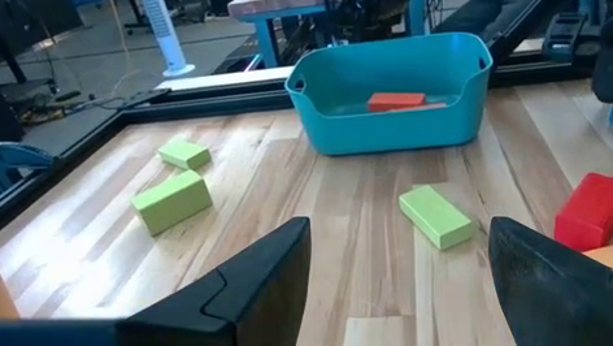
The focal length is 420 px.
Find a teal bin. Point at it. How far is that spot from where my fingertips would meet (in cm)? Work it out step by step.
Where the fingertips would meet: at (405, 238), depth: about 11.0 cm
Teal bin: at (437, 64), depth: about 50.1 cm
Forward = object depth - fingertip depth = 50.1 - 11.0 = 39.1 cm
Right of the fingertips: about 7.4 cm
Down from the fingertips: about -13.9 cm
Distance = sqrt(forward^2 + right^2 + down^2) = sqrt(39.1^2 + 7.4^2 + (-13.9)^2) = 42.2 cm
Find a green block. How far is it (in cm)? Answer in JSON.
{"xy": [434, 215], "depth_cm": 32.0}
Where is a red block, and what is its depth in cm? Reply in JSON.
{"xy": [590, 217], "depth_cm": 27.1}
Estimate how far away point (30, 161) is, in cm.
47.6
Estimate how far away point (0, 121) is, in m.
2.810
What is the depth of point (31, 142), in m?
2.857
